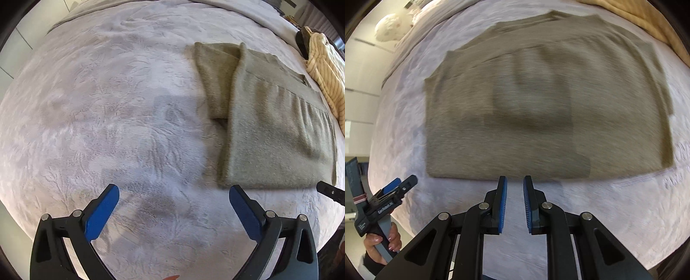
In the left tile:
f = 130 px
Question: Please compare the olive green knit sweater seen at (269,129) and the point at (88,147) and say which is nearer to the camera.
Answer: point at (88,147)

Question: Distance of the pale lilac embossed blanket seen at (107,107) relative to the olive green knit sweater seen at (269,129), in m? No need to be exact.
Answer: 0.24

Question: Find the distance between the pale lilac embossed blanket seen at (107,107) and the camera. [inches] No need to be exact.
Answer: 6

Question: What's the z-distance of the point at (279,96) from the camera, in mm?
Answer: 186

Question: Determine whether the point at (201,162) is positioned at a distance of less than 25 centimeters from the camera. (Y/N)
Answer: Y.

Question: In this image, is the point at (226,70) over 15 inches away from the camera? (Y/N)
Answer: N.

